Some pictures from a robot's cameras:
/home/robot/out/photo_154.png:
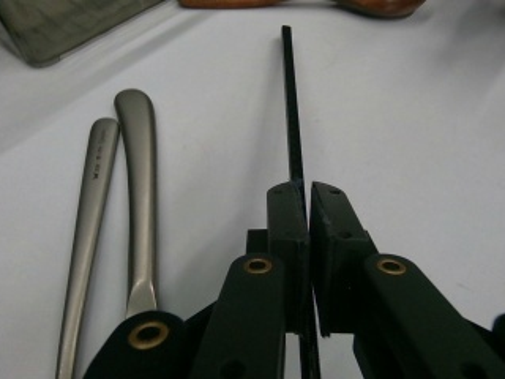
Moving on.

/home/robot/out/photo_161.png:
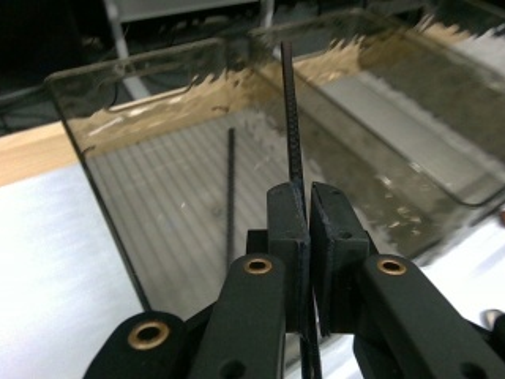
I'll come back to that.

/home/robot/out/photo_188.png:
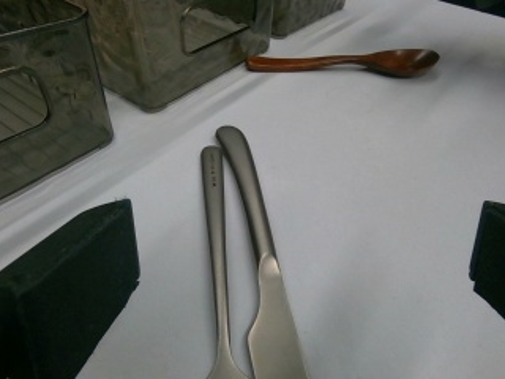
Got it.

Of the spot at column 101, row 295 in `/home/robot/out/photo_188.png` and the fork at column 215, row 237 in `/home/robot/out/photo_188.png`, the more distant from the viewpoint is the fork at column 215, row 237 in `/home/robot/out/photo_188.png`.
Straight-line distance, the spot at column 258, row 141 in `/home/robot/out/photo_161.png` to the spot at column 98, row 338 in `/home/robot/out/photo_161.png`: 210 mm.
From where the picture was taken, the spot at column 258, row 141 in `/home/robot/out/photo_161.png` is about 337 mm away.
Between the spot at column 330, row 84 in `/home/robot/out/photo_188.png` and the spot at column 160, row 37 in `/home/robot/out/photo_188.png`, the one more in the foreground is the spot at column 160, row 37 in `/home/robot/out/photo_188.png`.
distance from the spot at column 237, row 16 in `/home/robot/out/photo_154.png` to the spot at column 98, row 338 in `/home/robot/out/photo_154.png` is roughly 211 mm
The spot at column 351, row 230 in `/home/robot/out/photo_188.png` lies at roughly 187 mm from the camera.
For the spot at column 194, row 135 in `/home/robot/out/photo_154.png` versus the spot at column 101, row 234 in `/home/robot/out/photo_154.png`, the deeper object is the spot at column 194, row 135 in `/home/robot/out/photo_154.png`.
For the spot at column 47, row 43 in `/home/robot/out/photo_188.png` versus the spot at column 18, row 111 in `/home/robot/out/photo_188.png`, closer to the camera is the spot at column 47, row 43 in `/home/robot/out/photo_188.png`.
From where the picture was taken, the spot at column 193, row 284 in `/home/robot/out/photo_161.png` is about 244 mm away.
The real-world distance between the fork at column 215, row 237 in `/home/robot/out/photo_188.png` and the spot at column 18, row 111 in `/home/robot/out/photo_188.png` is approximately 170 mm.
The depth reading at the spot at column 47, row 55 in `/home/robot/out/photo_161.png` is 1344 mm.
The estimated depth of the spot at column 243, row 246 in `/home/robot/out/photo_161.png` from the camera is 264 mm.
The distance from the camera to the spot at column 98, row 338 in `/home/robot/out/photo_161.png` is 219 mm.
